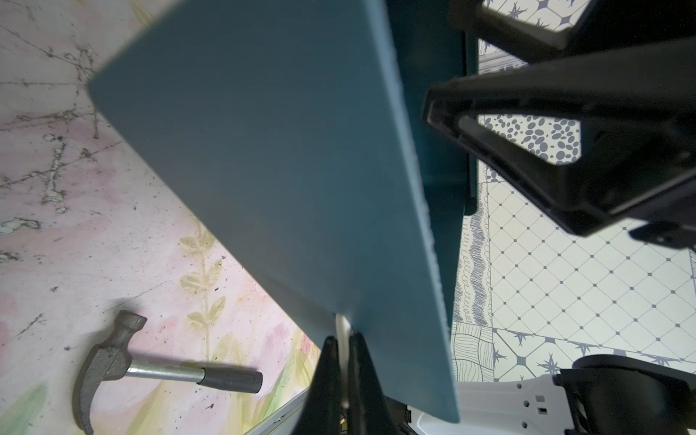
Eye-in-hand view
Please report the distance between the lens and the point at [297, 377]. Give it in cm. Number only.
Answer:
34
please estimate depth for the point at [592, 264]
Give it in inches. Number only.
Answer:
21
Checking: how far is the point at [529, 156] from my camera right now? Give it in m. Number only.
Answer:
0.09
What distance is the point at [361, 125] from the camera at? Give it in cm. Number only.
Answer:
4
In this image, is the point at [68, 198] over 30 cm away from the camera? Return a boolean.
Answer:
false
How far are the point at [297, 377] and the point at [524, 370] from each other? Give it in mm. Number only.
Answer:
541
